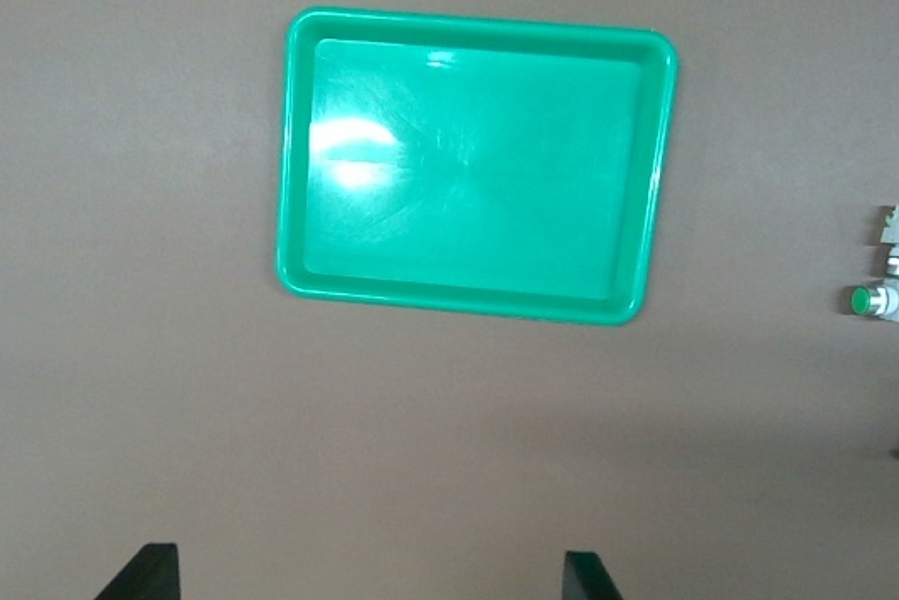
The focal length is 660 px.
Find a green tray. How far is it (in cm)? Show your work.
Location: (472, 162)
Opposite edges: (284, 152), (658, 180)
Size in pixels = √((658 − 284)² + (180 − 152)²) = 375 px
Real size ≈ 33.2 cm
Depth = focal length × real size ÷ size in pixels = 660 × 33.2 ÷ 375 = 58.4 cm
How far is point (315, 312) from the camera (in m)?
0.633
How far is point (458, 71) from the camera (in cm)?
58.2
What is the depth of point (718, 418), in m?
0.630
